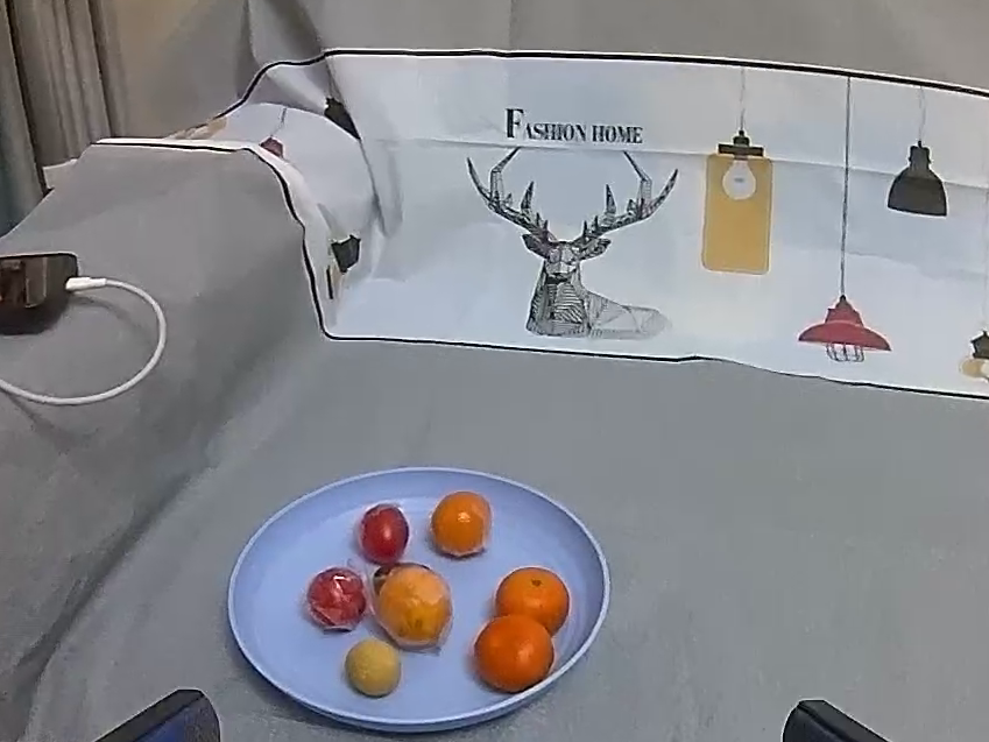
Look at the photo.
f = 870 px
Cropping away the half of the image with the part of the round light-blue plastic plate at x=278, y=638, which half would be kept, left or right?
right
With sorted(objs, key=lambda o: o.x), would the round light-blue plastic plate at x=278, y=638 appear after or before a detection at the image's centre column?
before
